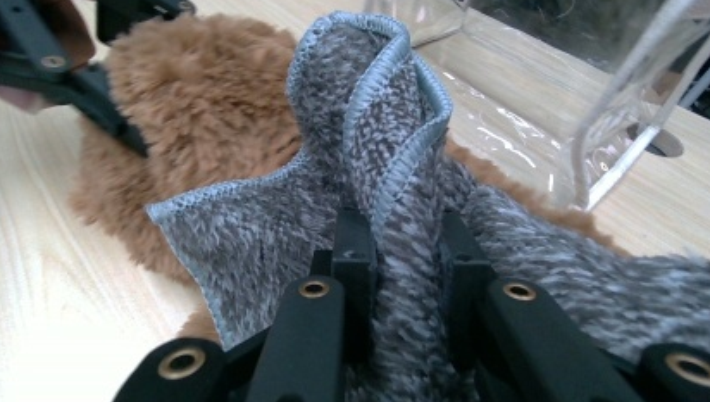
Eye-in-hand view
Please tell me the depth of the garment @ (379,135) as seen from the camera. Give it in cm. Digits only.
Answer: 9.2
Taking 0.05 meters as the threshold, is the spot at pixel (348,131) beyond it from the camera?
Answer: yes
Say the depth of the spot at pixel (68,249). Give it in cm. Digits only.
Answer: 22.6
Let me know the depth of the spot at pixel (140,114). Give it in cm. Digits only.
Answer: 14.6
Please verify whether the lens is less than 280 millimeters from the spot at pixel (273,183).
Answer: yes
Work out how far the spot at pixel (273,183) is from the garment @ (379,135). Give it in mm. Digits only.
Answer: 56
